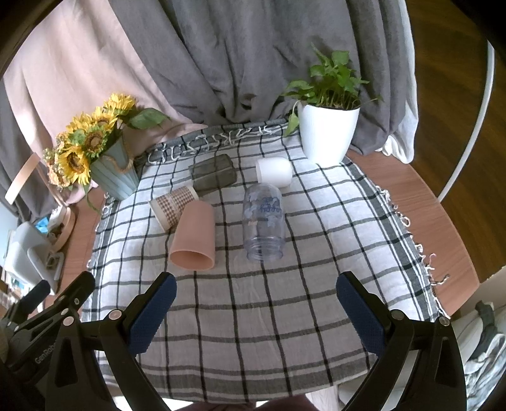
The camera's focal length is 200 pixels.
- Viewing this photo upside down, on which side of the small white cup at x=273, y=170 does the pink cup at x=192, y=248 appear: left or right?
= right
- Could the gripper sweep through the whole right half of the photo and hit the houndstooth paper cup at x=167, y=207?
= no
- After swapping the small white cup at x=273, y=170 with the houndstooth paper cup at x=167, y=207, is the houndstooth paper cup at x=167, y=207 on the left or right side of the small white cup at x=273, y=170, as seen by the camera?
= right
